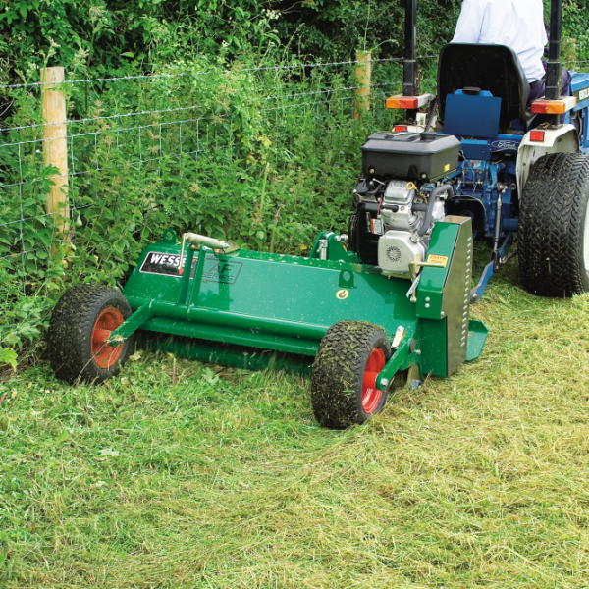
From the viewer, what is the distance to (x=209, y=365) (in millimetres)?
4137

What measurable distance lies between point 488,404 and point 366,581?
56.0 inches

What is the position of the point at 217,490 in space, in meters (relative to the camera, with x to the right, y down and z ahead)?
(-0.29, 0.75, 3.00)

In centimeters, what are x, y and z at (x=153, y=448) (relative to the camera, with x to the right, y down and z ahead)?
(-59, 64, 327)

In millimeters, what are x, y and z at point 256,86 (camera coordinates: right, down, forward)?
(-268, -1473, 5582)

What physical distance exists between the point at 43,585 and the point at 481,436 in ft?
5.98

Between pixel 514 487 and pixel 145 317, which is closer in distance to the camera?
pixel 514 487

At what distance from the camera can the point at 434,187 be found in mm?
3865

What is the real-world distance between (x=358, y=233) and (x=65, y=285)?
5.21 feet

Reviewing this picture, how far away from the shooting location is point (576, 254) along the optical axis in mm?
4551

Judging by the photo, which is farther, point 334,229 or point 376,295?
point 334,229

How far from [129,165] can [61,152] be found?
1.29ft

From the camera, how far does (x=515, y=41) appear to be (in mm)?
4941

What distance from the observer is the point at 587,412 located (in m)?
3.52

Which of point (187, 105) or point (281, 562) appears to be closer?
point (281, 562)

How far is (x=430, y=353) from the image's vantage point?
378cm

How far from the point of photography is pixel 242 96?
16.8 feet

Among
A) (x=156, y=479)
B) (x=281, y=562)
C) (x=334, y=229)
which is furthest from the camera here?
(x=334, y=229)

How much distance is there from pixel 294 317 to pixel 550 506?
1510mm

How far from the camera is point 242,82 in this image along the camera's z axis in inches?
203

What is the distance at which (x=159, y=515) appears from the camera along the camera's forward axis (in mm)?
2816

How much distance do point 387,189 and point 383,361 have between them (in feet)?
2.66

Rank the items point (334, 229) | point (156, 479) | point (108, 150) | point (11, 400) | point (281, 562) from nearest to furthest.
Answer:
1. point (281, 562)
2. point (156, 479)
3. point (11, 400)
4. point (108, 150)
5. point (334, 229)
